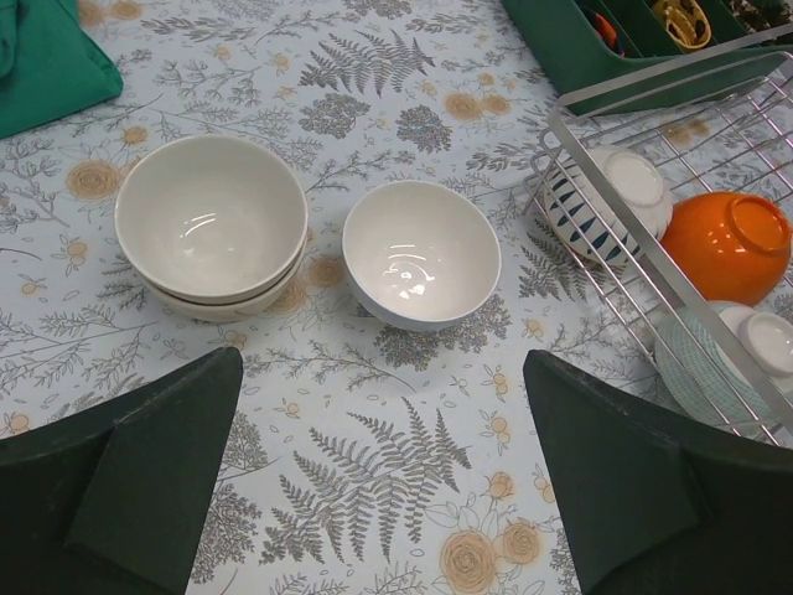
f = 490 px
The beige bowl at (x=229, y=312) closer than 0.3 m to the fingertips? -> Yes
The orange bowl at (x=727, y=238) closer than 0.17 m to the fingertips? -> No
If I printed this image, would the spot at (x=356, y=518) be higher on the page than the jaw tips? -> No
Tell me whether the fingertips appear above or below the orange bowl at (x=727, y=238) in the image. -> Below
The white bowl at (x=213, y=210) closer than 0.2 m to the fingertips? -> No
